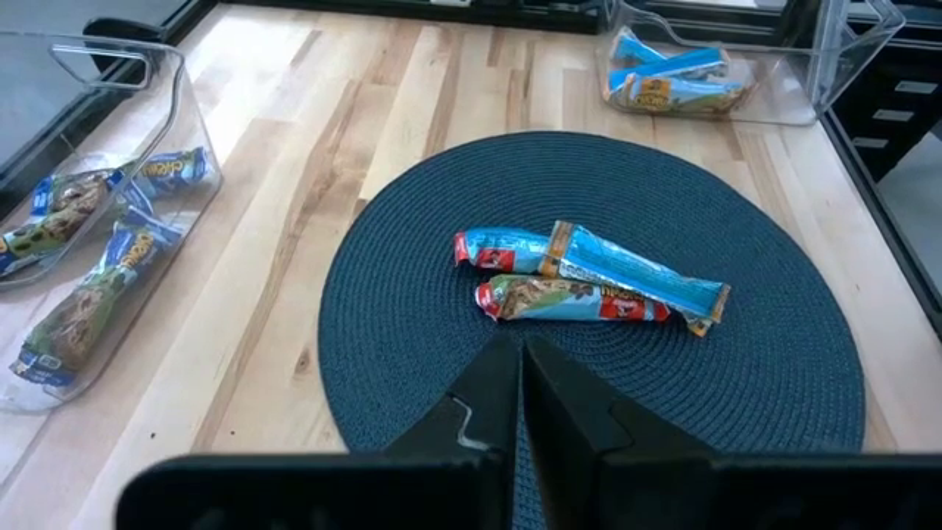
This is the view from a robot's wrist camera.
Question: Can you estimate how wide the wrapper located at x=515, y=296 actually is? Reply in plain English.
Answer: Roughly 1.1 in.

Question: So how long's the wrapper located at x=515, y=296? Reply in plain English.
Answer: Looks like 4.7 in.

